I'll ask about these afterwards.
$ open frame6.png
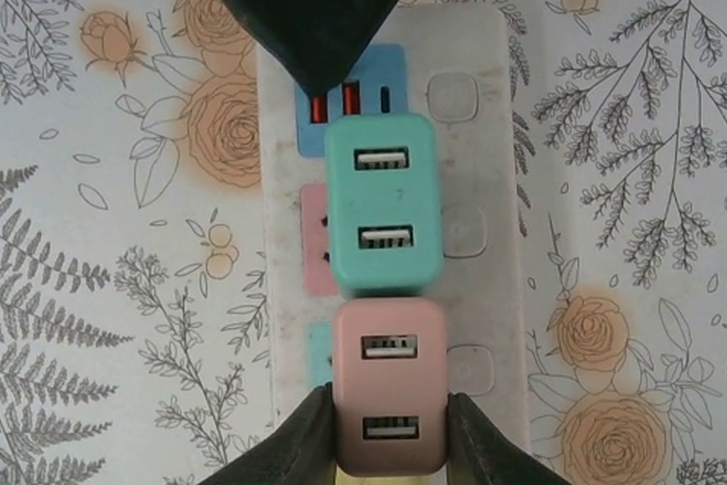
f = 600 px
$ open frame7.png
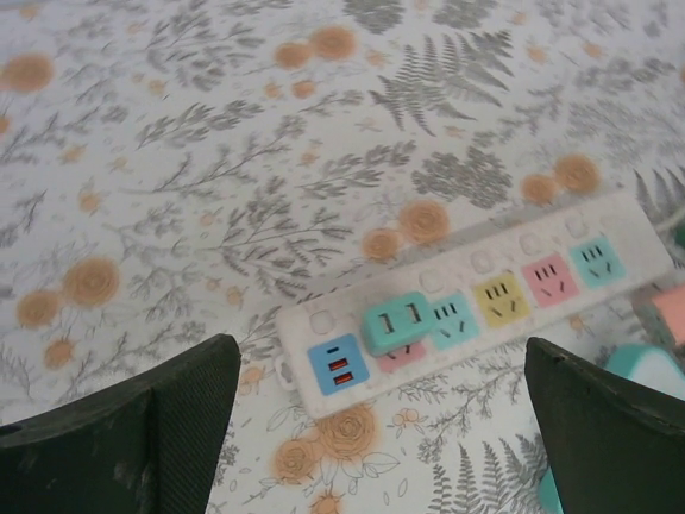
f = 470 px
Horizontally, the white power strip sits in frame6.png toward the right.
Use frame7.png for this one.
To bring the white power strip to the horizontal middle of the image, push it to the left.
